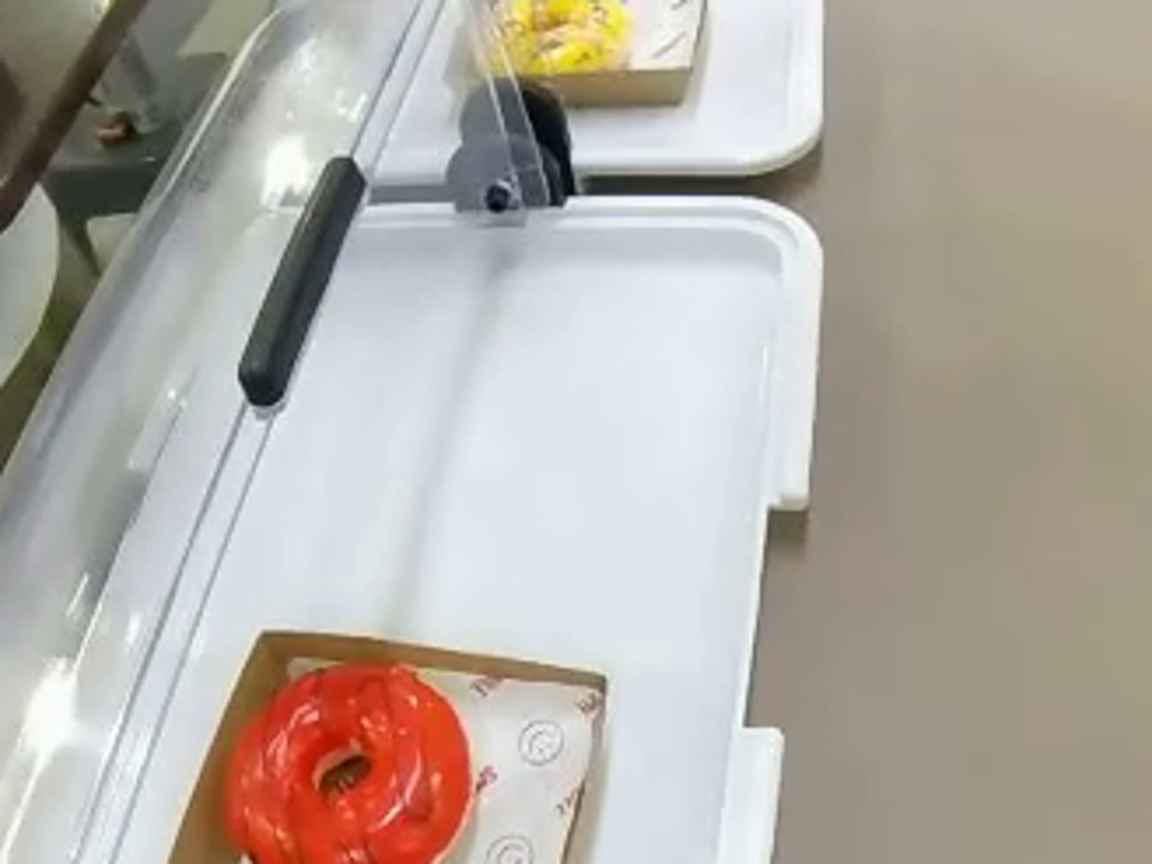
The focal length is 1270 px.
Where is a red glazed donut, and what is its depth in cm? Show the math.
Pixel: (351, 774)
Edge pixels: (225, 783), (470, 783)
Span in the image = 470 - 225 = 245 px
Real span ~ 9.1 cm
Depth = focal length * real span / span in the image = 1270 * 9.1 / 245 = 47.2 cm
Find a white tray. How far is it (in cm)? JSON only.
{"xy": [568, 400], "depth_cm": 56.5}
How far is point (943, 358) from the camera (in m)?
0.546
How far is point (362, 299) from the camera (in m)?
0.622
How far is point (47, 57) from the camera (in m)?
0.521
